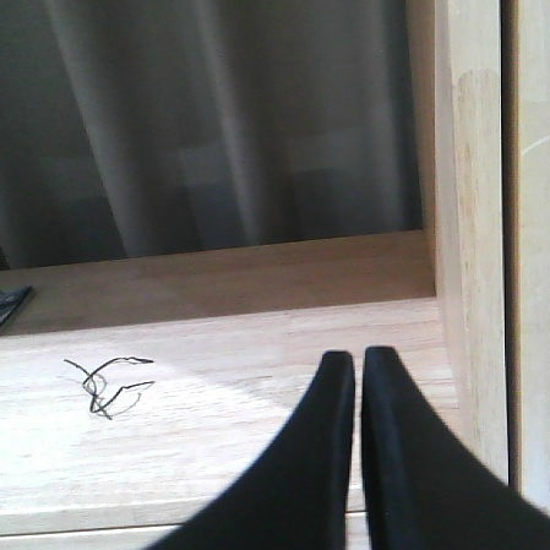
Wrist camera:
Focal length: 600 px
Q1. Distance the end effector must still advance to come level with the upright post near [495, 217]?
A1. 12.6 cm

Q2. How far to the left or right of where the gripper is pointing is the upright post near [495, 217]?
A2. right 5.7 cm

